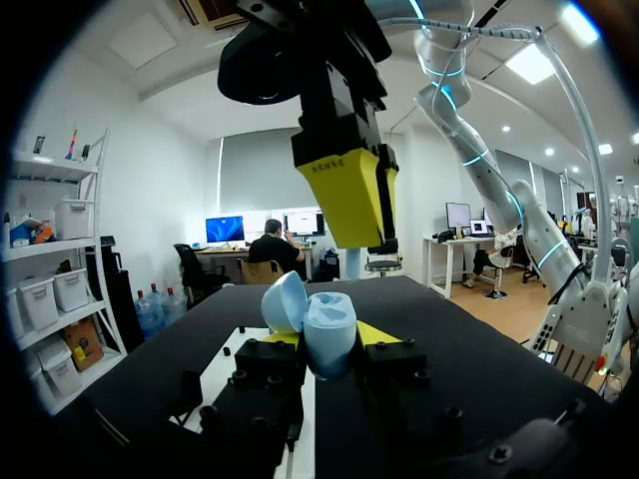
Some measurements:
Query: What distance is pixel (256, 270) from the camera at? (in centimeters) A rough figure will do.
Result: 161 cm
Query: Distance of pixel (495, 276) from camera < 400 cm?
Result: yes
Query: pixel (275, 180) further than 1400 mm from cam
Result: yes
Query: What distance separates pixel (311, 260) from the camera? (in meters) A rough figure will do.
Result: 2.61 m
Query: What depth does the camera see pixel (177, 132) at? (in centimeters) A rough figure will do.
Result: 194 cm
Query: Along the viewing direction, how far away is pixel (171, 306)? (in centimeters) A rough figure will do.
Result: 144 cm
